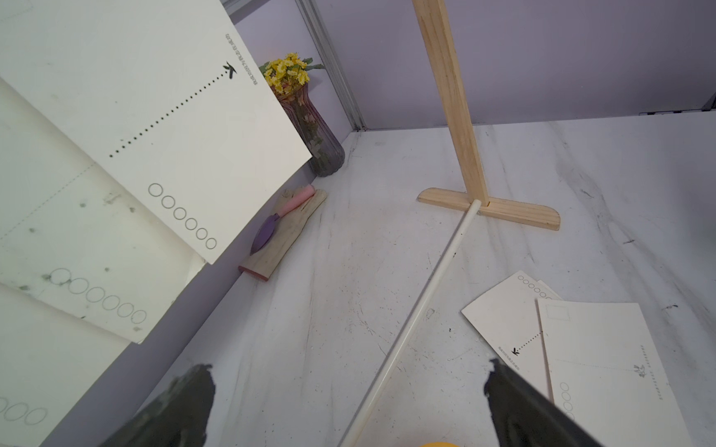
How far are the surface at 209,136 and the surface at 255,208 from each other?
About 5 centimetres apart.
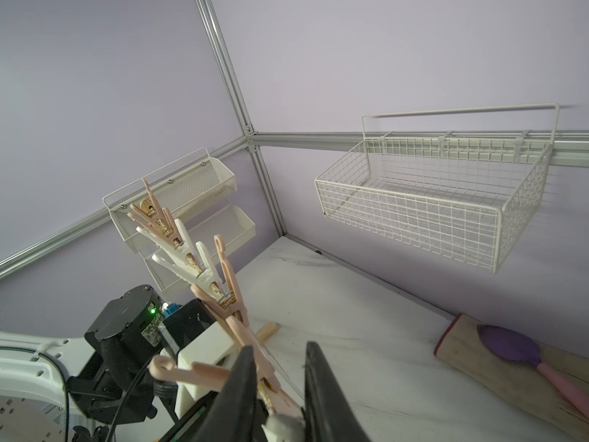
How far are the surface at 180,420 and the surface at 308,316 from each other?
About 53 centimetres apart.
